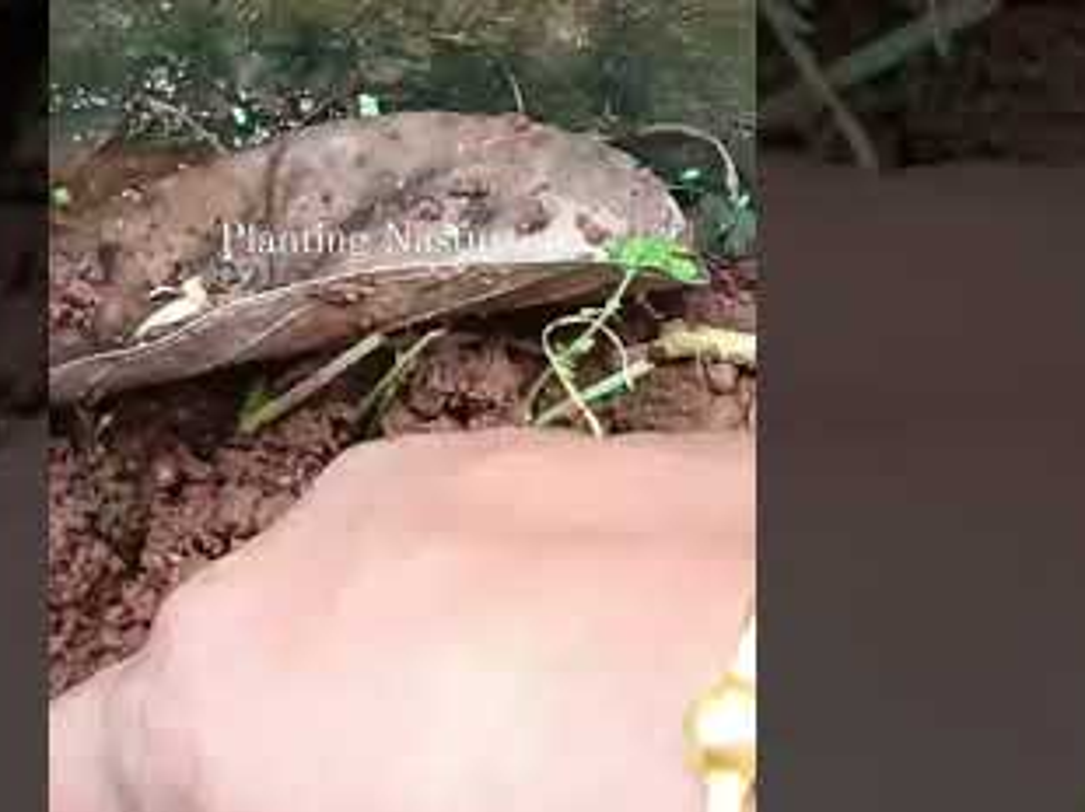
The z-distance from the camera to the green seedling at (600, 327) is 31.2 cm.
